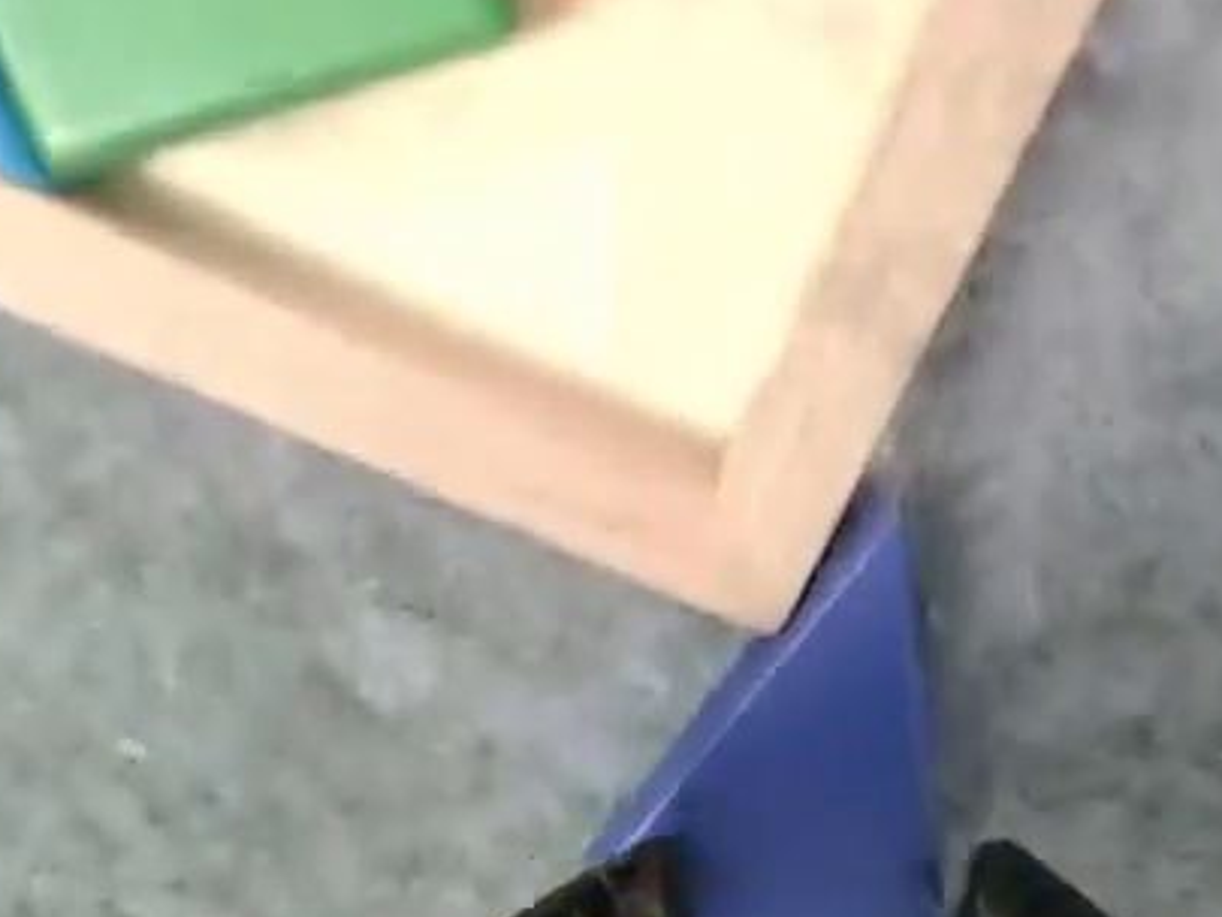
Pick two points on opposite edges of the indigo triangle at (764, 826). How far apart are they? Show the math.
Actual size ≈ 3.2 cm
Edges: (591, 844), (933, 809)
Size in the image = √((933 − 591)² + (844 − 809)²) = 344 px
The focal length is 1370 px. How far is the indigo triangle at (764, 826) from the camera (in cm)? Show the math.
Distance = focal length × actual size / size in the image = 1370 × 3.2 / 344 = 12.7 cm
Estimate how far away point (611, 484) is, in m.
0.11
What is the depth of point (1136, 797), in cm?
12.8
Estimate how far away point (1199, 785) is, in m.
0.13
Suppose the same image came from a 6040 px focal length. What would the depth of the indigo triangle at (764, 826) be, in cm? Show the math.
Distance = focal length × actual size / size in the image = 6040 × 3.2 / 344 = 56.2 cm
